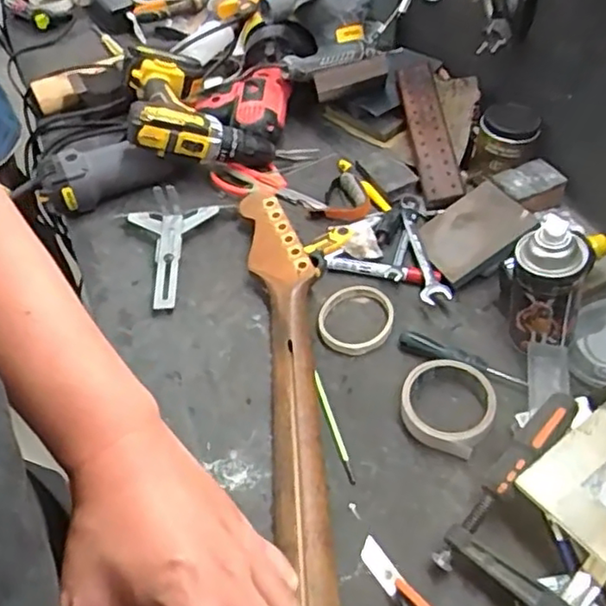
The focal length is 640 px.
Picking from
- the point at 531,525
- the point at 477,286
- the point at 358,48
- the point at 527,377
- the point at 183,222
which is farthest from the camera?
the point at 358,48

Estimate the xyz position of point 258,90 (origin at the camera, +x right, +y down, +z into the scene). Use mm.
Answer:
(-64, -308, 929)

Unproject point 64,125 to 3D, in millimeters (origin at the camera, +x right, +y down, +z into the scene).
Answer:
(-384, -286, 1033)

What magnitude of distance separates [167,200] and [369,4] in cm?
42.0

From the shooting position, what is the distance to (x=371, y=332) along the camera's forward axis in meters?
0.71

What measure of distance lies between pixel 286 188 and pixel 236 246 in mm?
122

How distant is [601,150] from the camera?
717 millimetres

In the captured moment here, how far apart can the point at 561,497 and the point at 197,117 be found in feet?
2.02

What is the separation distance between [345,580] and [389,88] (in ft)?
2.19

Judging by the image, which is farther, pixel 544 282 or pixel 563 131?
pixel 563 131

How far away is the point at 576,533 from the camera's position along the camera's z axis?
495mm

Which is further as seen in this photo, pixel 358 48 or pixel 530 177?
pixel 358 48

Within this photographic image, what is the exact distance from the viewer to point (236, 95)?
0.94 meters

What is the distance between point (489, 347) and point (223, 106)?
0.53 metres

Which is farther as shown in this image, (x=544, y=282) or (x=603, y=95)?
(x=603, y=95)

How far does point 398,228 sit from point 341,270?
0.10 metres

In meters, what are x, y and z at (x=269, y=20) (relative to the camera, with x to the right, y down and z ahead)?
(-0.048, -0.412, 0.934)

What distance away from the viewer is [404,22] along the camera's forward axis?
96.4 centimetres

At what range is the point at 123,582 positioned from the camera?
32.0 cm

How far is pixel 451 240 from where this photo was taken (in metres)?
0.75

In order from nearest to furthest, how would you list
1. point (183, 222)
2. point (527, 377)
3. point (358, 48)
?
point (527, 377) → point (183, 222) → point (358, 48)

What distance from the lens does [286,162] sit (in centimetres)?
90.7

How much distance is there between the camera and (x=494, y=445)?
24.17 inches
